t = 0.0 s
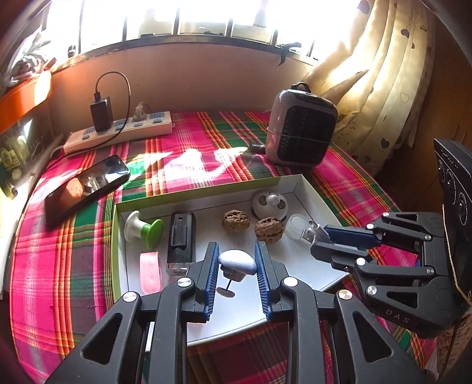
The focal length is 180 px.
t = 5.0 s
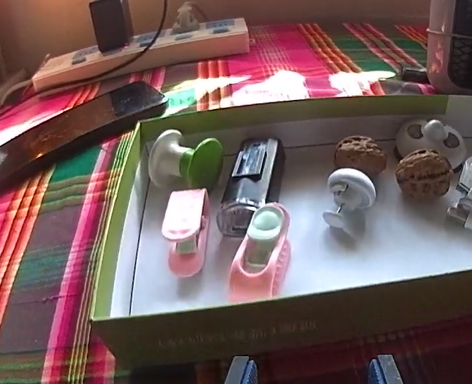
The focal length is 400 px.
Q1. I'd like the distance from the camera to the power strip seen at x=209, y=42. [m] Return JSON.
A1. {"answer_m": 0.414}

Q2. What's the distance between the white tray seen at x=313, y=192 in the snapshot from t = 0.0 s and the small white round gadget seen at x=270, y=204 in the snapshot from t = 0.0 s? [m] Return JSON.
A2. {"answer_m": 0.064}

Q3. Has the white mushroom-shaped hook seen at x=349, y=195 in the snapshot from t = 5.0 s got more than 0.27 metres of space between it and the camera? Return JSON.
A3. {"answer": false}

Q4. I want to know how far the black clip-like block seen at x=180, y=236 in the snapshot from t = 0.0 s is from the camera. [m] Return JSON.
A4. {"answer_m": 0.164}

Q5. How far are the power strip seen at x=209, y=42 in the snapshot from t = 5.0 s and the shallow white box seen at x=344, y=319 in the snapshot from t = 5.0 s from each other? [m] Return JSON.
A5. {"answer_m": 0.356}

